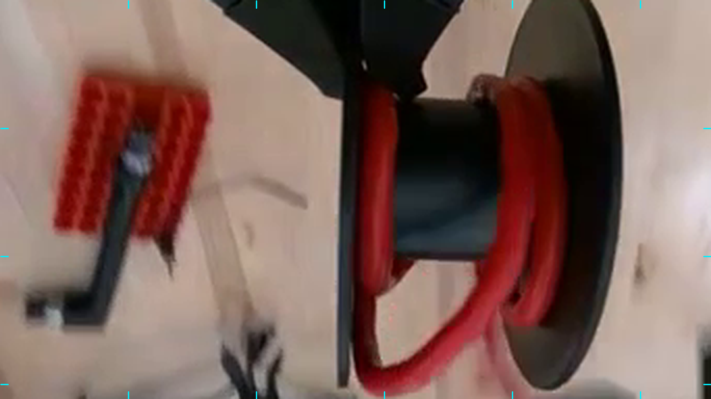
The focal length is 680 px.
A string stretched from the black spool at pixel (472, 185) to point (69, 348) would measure twenty-seven centimetres.
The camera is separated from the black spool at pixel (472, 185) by eleven centimetres.
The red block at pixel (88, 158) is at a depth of twenty-five centimetres.
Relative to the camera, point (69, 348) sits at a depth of thirty-two centimetres.
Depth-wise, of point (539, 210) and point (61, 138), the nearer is point (539, 210).
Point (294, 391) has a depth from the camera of thirty-eight centimetres.
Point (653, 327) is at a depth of forty-three centimetres.
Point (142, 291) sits thirty-one centimetres from the camera.
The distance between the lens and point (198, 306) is thirty-three centimetres.
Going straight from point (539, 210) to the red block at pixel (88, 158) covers nineteen centimetres.
